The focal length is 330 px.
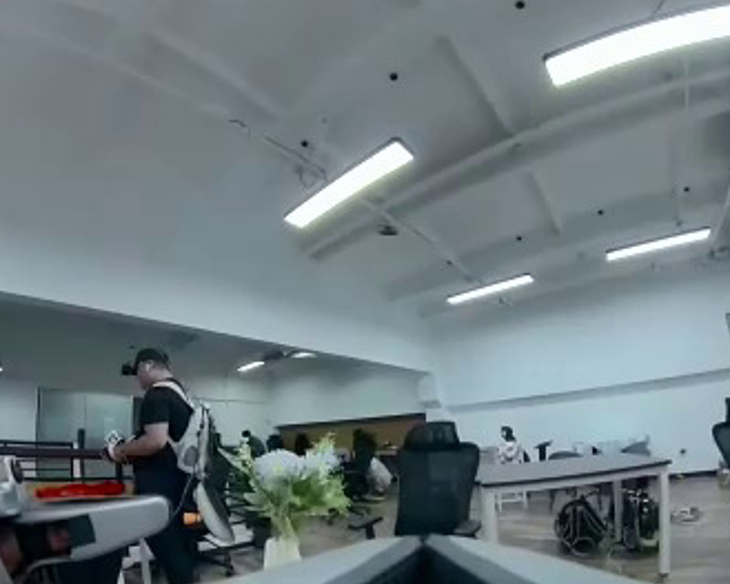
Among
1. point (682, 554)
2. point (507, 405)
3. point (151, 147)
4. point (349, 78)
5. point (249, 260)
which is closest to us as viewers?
point (682, 554)

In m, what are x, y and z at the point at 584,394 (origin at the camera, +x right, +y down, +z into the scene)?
(3.143, 1.361, 3.987)

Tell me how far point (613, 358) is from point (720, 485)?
218.9cm

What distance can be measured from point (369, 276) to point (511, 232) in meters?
2.162

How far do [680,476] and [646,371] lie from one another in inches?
60.05

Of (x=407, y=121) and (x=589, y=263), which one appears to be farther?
(x=589, y=263)

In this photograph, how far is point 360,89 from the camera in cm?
261.3

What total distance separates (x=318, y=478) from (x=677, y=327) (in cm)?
511.5

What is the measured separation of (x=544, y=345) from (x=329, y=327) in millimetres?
3196

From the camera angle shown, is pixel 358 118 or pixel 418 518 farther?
pixel 358 118

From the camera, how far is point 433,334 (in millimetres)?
5958

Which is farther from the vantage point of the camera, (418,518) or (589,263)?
(589,263)

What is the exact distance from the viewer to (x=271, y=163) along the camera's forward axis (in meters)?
3.271

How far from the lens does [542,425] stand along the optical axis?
426.3 centimetres

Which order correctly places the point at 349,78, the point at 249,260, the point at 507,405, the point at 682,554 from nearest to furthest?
the point at 682,554, the point at 349,78, the point at 249,260, the point at 507,405

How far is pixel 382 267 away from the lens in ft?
16.285

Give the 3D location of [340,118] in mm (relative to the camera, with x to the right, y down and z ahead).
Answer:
(-234, -1479, 2860)

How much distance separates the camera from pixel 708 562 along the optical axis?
2.969 feet

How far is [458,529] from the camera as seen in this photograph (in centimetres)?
113.2

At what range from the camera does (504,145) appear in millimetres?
2704

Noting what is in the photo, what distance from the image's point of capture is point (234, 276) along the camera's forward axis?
366.8cm

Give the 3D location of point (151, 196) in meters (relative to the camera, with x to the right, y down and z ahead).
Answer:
(-2.152, -1.029, 3.277)

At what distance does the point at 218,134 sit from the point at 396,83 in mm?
1563
